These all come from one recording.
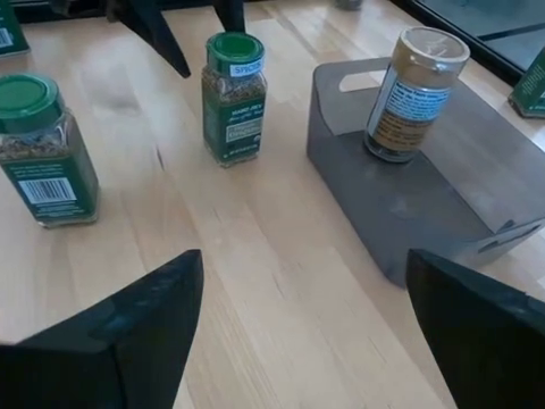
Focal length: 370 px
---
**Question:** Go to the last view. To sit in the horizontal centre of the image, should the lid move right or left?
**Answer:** right

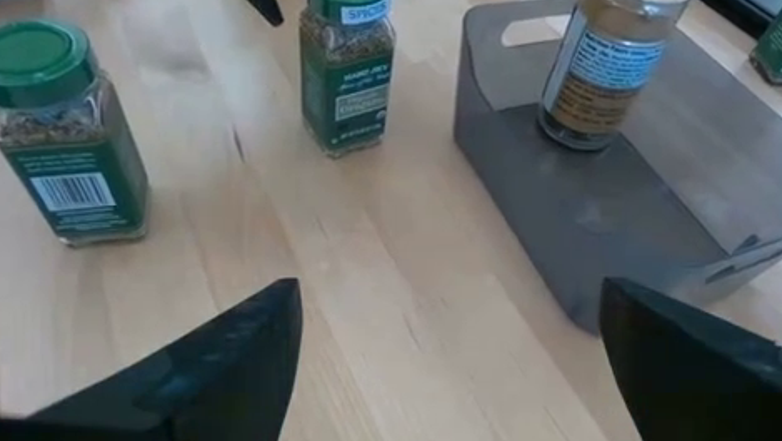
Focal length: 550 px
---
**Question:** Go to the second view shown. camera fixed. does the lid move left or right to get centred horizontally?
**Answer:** right

